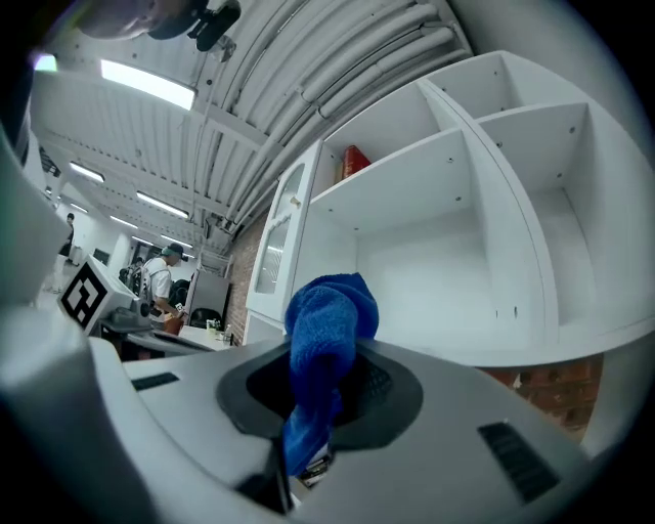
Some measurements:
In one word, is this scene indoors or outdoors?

Indoors

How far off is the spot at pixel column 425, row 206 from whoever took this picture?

13.8 inches

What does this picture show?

A wide-angle view from a gripper holding a piece of blue fabric in front of a white shelving unit, with a person working in the background.

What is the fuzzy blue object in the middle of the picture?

A blue cloth or towel

